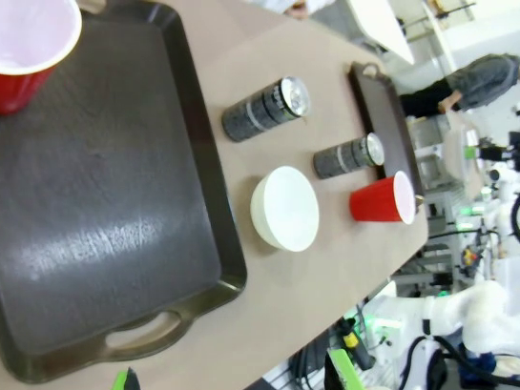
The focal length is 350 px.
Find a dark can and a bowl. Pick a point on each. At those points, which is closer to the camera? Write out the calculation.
Dark can: pixel (280, 102), depth ≈ 36.8 cm
Bowl: pixel (283, 202), depth ≈ 44.8 cm
Compare the depths: 36.8 < 44.8
Answer: dark can
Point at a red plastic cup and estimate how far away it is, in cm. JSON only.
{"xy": [386, 200], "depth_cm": 53.4}
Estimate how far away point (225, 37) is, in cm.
48.2
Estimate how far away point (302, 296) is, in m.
0.510
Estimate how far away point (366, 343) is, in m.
0.861
